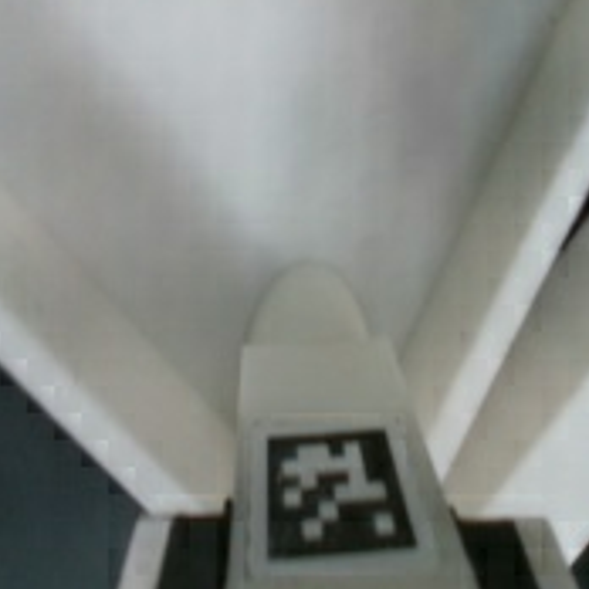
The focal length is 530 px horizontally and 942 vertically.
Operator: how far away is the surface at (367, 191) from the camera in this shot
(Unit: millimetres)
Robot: Estimated at 133 mm.
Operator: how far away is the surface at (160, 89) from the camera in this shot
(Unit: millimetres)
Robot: Estimated at 127 mm.
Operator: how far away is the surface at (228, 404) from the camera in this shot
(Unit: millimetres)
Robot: Estimated at 142 mm.
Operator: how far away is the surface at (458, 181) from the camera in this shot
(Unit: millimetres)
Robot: Estimated at 133 mm.
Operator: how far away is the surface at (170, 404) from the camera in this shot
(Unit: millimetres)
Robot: Estimated at 129 mm.
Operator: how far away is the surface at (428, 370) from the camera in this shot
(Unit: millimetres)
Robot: Estimated at 127 mm.
